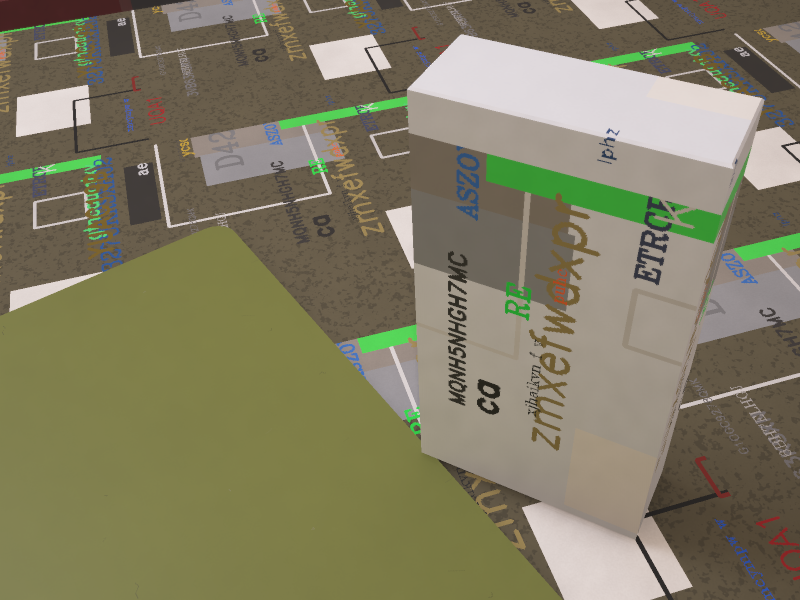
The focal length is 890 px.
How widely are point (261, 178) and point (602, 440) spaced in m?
0.291

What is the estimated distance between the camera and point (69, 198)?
1.723 feet

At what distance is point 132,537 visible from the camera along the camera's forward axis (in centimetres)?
35.6

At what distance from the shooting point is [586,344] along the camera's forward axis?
290mm

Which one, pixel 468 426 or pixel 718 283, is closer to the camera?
pixel 468 426

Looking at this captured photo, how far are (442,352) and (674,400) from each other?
8.3 cm

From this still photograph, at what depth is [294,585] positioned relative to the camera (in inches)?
13.33

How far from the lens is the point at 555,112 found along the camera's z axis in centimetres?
24.6

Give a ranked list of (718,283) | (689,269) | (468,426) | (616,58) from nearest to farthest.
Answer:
(689,269) < (468,426) < (718,283) < (616,58)

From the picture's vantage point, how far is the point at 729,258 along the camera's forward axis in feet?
1.523

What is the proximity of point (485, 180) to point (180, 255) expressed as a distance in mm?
258

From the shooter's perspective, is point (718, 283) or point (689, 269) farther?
point (718, 283)

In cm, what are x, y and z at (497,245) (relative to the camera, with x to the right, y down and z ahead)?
(3.1, -1.7, 28.1)

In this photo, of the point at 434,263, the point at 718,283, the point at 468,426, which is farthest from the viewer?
the point at 718,283

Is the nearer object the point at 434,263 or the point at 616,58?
the point at 434,263

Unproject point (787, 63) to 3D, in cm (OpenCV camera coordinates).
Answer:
(26.1, -15.9, 60.2)

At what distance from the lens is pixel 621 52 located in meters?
0.622

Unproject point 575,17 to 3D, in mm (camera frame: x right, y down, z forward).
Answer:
(130, -209, 662)

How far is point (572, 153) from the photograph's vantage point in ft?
0.805

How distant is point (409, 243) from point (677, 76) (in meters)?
0.243

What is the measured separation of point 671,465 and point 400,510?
0.115 metres

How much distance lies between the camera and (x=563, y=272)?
27.5 centimetres

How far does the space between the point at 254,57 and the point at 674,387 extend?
450 mm
